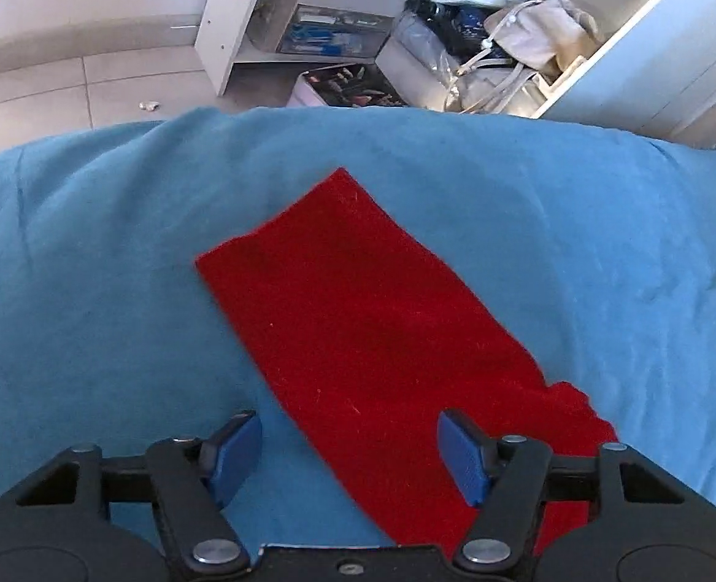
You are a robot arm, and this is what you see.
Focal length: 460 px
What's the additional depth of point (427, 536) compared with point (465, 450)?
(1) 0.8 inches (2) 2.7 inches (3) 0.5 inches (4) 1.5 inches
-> 4
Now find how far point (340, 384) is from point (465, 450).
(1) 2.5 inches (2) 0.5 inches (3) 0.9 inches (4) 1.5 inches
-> 1
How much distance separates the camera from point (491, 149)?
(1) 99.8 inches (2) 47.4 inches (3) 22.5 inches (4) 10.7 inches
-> 4
